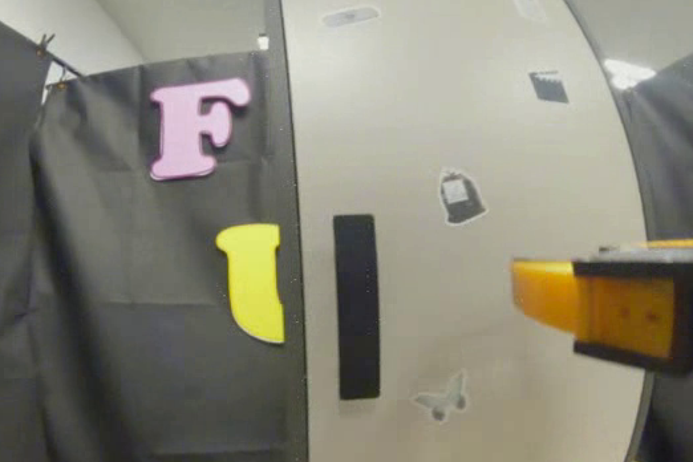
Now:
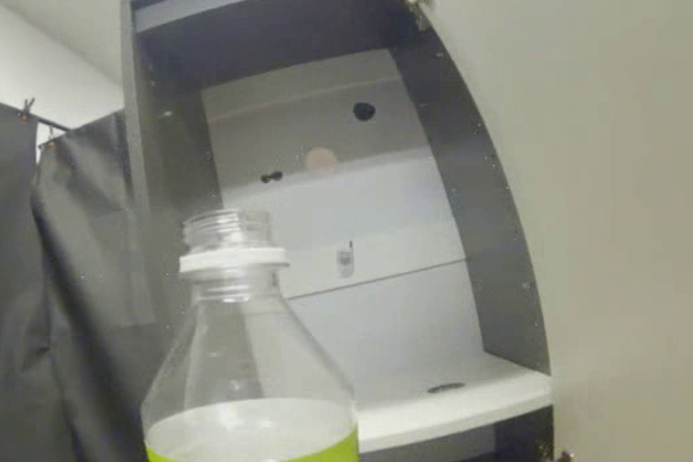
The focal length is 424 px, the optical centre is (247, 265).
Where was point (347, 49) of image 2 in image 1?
hidden
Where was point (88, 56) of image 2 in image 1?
[107, 3]
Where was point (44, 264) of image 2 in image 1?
[33, 219]
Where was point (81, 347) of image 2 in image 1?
[63, 318]
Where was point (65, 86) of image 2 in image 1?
[79, 30]
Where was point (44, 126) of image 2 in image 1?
[57, 66]
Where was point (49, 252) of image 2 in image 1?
[41, 206]
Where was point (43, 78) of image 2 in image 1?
[59, 17]
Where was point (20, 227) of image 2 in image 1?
[14, 173]
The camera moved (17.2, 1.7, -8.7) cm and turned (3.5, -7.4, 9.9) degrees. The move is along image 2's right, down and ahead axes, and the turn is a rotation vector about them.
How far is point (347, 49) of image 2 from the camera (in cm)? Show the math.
In image 1: hidden, so can't triangulate
Depth by eye ≈ 66.9 cm
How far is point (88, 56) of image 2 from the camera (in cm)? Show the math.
In image 1: (107, 3)
Lens distortion: too large to triangulate
Depth by eye ≈ 236.2 cm
